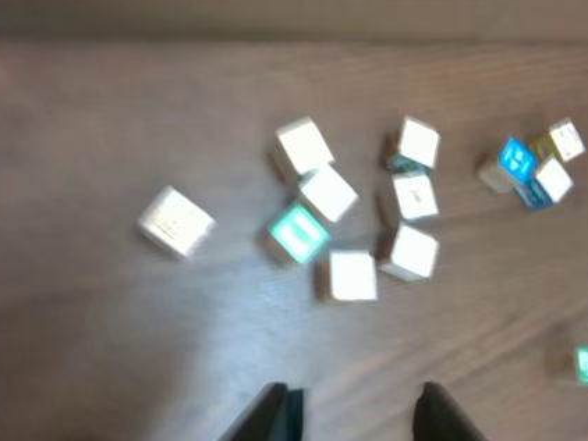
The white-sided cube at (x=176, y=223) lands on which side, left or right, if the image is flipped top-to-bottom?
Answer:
left
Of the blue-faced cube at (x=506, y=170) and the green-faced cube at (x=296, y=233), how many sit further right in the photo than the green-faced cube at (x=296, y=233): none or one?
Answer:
one
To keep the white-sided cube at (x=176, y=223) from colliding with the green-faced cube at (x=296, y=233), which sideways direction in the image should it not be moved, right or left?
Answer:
right
